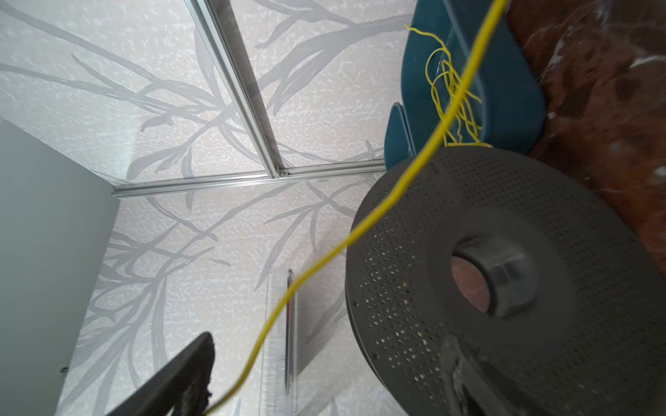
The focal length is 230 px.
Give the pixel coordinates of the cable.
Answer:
(389,202)

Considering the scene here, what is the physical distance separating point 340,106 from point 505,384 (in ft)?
1.917

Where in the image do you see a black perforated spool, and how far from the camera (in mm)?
(504, 252), 170 mm

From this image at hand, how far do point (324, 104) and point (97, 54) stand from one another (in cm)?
44.4

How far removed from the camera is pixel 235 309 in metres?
0.653

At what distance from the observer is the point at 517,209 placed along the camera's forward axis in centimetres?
17.1

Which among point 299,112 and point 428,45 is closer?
point 428,45

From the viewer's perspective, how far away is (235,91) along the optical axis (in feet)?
1.590

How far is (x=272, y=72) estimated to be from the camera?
19.30 inches

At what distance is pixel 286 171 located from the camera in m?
0.775

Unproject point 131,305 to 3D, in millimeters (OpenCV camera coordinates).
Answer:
(-556, 258, 676)

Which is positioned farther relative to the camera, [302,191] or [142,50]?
[302,191]

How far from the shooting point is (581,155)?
0.189 m

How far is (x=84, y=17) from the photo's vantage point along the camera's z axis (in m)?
0.387

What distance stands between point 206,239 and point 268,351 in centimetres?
36.3

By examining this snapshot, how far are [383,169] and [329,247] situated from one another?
29.7 cm

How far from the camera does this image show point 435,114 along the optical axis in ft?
1.256

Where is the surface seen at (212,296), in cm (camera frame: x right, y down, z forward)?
(-31.8, 23.2, 67.0)

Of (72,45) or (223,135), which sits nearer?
(72,45)
